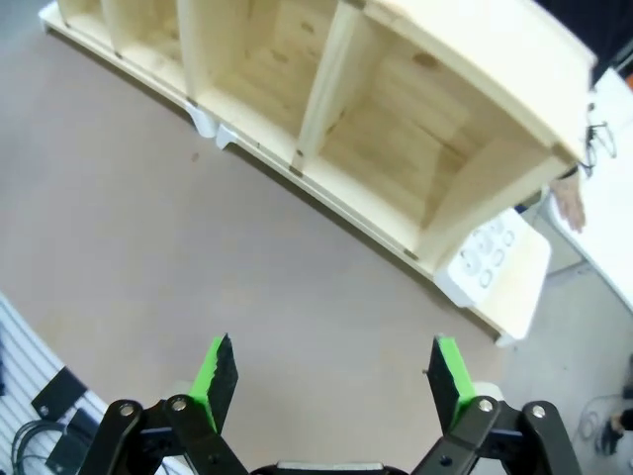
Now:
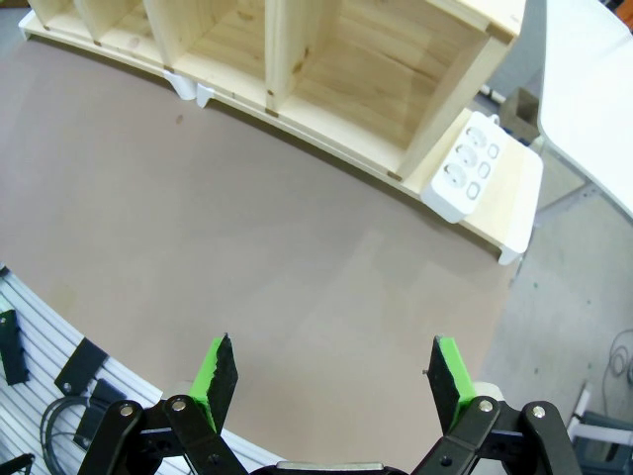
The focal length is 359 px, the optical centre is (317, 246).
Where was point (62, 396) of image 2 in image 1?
[39, 418]
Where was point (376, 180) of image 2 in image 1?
[390, 254]
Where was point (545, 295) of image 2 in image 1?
[523, 358]
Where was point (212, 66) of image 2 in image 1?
[238, 108]
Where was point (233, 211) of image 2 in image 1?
[242, 267]
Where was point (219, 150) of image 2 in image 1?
[233, 199]
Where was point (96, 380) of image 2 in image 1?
[75, 409]
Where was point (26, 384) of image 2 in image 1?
[1, 398]
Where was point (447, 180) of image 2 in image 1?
[462, 265]
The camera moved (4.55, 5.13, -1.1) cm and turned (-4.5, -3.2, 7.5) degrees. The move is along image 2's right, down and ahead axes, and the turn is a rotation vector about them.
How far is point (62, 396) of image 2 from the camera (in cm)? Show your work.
In image 1: (39, 418)
Lens distortion: too large to triangulate
Estimated depth: about 51.1 cm
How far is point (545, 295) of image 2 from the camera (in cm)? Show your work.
In image 1: (523, 358)
Lens distortion: too large to triangulate
Estimated depth: about 149.2 cm
